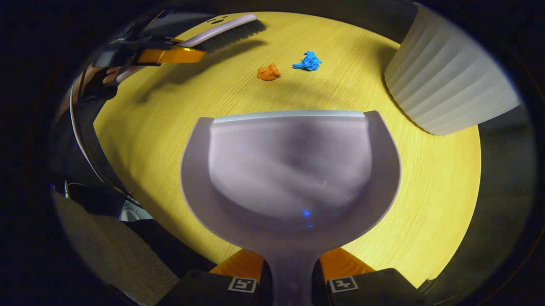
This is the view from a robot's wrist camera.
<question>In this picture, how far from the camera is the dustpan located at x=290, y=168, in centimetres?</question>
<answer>16.2 cm</answer>
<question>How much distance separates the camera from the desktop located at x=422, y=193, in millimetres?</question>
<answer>156 mm</answer>
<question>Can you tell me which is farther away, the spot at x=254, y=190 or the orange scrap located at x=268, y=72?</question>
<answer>the orange scrap located at x=268, y=72</answer>
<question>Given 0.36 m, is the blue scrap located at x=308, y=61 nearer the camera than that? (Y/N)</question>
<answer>Y</answer>
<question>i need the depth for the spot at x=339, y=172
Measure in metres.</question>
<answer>0.152 m</answer>
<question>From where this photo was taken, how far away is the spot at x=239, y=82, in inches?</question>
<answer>9.4 in</answer>
